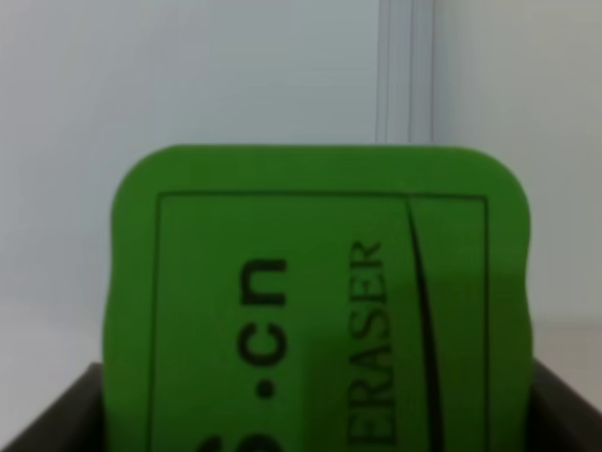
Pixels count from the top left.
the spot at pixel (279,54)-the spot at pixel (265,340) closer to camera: The spot at pixel (265,340).
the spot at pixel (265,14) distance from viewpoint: 266 millimeters.
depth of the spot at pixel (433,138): 263 millimeters.
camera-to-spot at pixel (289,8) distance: 266 millimeters.
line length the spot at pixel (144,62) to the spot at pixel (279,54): 47 millimeters.
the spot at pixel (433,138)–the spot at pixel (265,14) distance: 72 millimeters.
